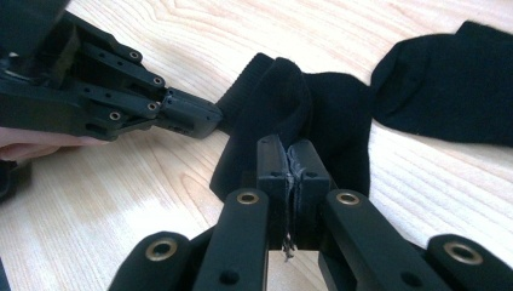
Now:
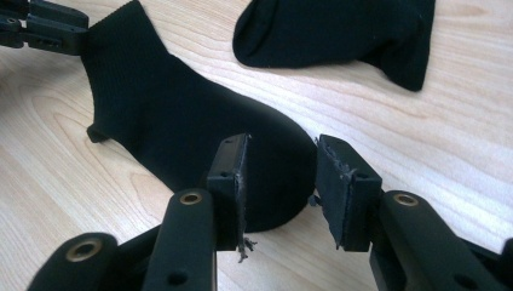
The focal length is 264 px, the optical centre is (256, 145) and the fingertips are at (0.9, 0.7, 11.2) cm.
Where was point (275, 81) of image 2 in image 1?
[422, 152]
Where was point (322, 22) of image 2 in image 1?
[491, 91]
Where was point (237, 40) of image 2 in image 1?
[375, 93]
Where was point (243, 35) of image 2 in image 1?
[385, 89]
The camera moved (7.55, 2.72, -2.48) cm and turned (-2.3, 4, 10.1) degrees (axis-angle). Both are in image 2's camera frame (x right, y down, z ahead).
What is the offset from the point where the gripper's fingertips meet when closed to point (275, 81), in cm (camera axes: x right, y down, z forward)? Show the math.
In image 1: (422, 152)
Lens distortion: small
With the camera's turn undone = (422, 152) rotated by (2.3, -4, -10.1) degrees = (396, 115)
Disparity in x = 396 - 275 = 121 px
Pixels from centre = 396 - 256 = 140 px
Depth = (focal length * move right - pixels from centre * move ahead) / disparity = (264 * 7.55 - 140 * (-2.48)) / 121 = (1993.2 - (-347.2)) / 121 = 2340.4 / 121 = 19.3 cm
Right of the camera = (x - centre x) * depth / focal length = (275 - 256) * 19.3 / 264 = 1.4 cm
Down from the camera = (y - centre y) * depth / focal length = (81 - 145) * 19.3 / 264 = -4.7 cm
From the fingertips = (right, down, depth) - fingertips = (1.4, -4.7, 19.3) - (0.9, 0.7, 11.2) = (0.5, -5.4, 8.1) cm
Is that point where the fingertips would close? no
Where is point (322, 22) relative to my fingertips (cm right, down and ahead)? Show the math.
In image 1: (491, 91)
Lens distortion: small
With the camera's turn undone = (491, 91) rotated by (2.3, -4, -10.1) degrees = (449, 46)
Disparity in x = 449 - 322 = 127 px
Pixels from centre = 449 - 256 = 193 px
Depth = (focal length * move right - pixels from centre * move ahead) / disparity = (264 * 7.55 - 193 * (-2.48)) / 127 = (1993.2 - (-478.64)) / 127 = 2471.84 / 127 = 19.5 cm
Right of the camera = (x - centre x) * depth / focal length = (322 - 256) * 19.5 / 264 = 4.9 cm
Down from the camera = (y - centre y) * depth / focal length = (22 - 145) * 19.5 / 264 = -9.1 cm
From the fingertips = (right, down, depth) - fingertips = (4.9, -9.1, 19.5) - (0.9, 0.7, 11.2) = (4.0, -9.8, 8.3) cm
Is that point where the fingertips would close? no
